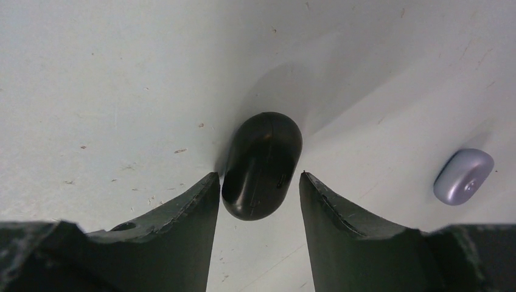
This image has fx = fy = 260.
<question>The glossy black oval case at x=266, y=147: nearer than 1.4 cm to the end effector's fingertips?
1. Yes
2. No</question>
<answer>2</answer>
